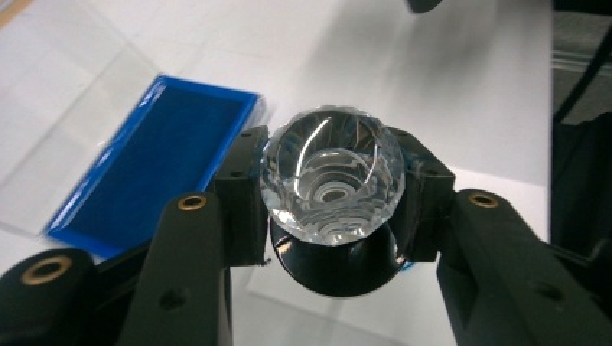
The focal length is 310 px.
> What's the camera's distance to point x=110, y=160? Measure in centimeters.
20.2
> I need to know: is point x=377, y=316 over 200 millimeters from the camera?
no
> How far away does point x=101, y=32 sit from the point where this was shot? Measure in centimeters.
29.6
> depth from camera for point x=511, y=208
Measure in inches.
2.9
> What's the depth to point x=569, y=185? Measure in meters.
0.248
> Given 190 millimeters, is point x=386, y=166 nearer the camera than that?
yes
